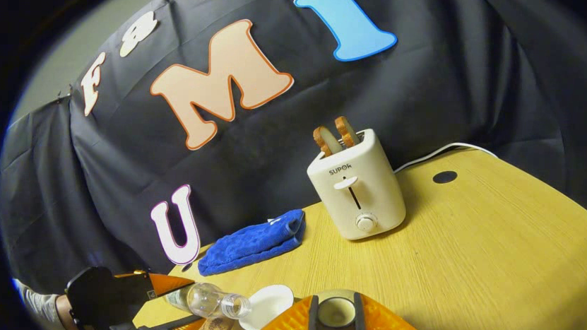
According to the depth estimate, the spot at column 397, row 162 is 56.1 cm from the camera.
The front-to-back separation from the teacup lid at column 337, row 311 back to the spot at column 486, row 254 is 6.5 cm.
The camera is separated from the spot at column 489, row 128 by 41.6 cm.
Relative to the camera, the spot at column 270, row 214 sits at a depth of 75.5 cm.
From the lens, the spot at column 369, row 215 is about 32.7 cm away.
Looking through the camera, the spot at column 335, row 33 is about 50.6 cm away.
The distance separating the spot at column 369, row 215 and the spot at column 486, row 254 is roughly 18.8 cm.
